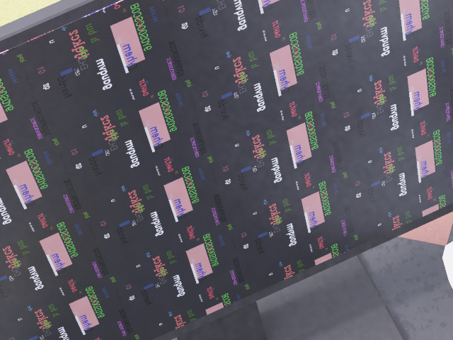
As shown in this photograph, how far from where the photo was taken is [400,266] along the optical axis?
1242 millimetres

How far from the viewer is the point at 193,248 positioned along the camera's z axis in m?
1.061

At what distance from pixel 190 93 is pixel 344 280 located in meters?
0.325

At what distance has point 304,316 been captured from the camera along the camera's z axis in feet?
4.009

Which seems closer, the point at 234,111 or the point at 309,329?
the point at 234,111

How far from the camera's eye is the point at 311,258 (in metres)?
1.126

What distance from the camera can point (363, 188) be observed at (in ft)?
3.566

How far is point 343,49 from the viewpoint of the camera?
3.177 feet

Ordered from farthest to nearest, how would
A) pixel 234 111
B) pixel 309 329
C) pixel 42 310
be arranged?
pixel 309 329 > pixel 42 310 > pixel 234 111

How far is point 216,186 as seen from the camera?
1.021 metres

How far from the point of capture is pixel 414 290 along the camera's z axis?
4.039 feet

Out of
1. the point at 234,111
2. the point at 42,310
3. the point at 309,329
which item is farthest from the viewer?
the point at 309,329

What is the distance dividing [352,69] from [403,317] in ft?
0.935

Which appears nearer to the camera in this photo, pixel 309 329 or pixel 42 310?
pixel 42 310

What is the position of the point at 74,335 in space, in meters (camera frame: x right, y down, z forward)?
(-0.089, 0.097, 1.083)

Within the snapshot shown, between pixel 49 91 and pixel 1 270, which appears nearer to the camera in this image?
pixel 49 91

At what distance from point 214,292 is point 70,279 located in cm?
11.2

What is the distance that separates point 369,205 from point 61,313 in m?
0.196

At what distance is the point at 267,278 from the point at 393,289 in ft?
0.463

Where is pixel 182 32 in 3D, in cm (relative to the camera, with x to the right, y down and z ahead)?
(-2.1, -6.8, 90.1)

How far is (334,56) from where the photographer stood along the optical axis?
0.969 meters

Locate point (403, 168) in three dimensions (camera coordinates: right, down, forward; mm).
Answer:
(104, -1, 1088)
